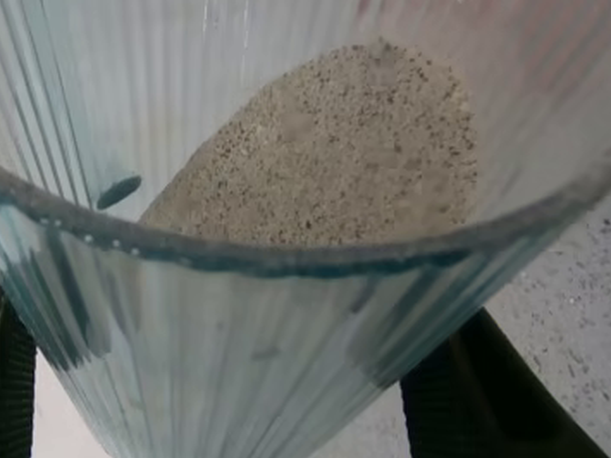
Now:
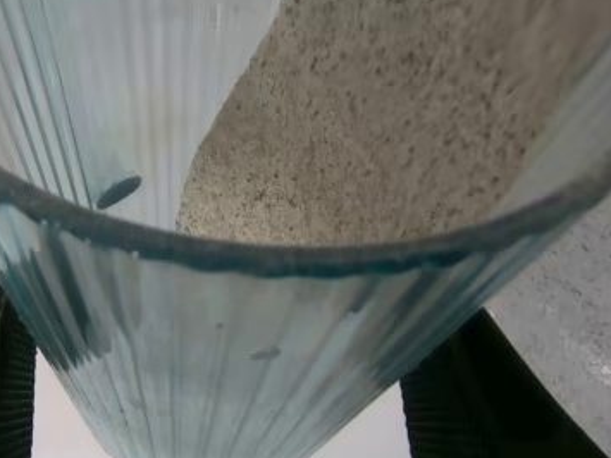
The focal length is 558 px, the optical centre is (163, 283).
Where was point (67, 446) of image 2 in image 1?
out of view
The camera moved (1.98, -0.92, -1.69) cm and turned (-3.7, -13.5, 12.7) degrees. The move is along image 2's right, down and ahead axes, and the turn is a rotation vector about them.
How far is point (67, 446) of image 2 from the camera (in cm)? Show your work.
Match in image 1: out of view, so can't triangulate
Estimated depth ≈ 52.9 cm
